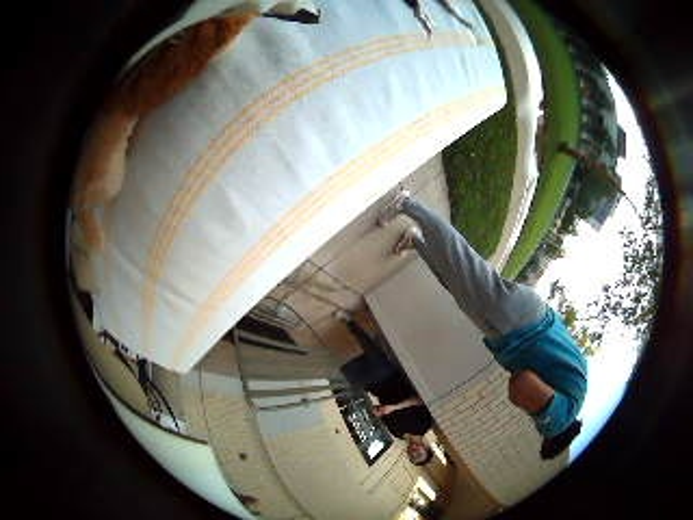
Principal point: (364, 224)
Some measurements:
Can you tell if the spot at [375, 209] is closer to the camera than the spot at [289, 193]? (Y/N) N
Determine the distance from the spot at [369, 243] to the spot at [293, 302]. Roughly is fine. Around 0.80 meters
Need depth of the spot at [369, 243] from the camera. Roughly is fine. Around 1.26 meters
